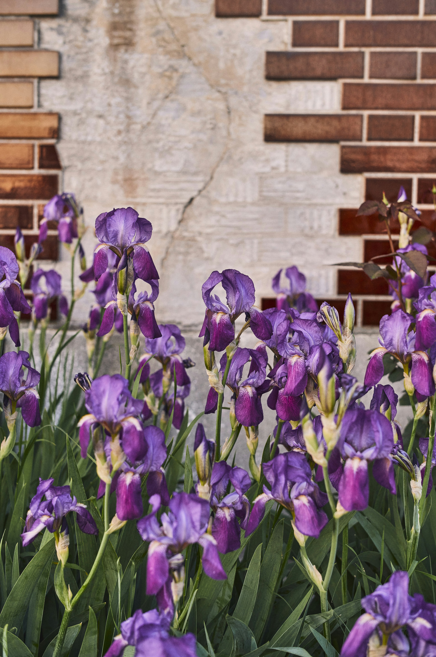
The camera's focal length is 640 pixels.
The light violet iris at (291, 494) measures 3.9 inches across.
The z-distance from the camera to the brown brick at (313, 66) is 65.6 inches.
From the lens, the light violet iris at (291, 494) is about 27.9 inches away.
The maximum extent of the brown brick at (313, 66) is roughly 9.8 inches.
